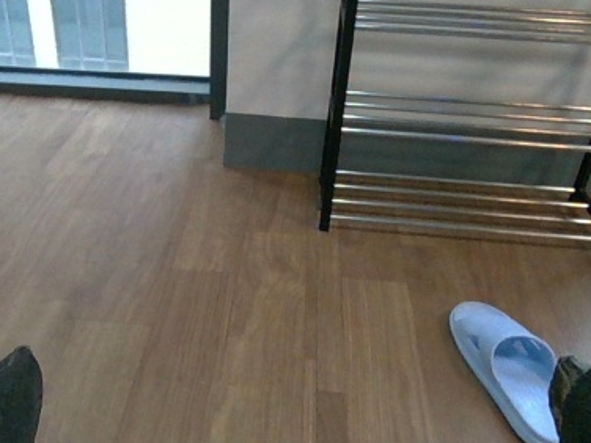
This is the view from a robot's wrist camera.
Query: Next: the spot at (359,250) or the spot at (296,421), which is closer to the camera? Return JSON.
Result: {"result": "spot at (296,421)"}
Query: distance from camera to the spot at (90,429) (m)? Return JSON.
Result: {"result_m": 0.693}
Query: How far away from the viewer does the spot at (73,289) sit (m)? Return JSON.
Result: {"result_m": 0.907}
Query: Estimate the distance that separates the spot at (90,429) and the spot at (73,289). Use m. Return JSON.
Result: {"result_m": 0.272}
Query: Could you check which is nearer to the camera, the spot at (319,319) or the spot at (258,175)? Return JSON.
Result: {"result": "spot at (319,319)"}
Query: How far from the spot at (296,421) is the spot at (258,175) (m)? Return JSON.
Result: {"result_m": 0.646}
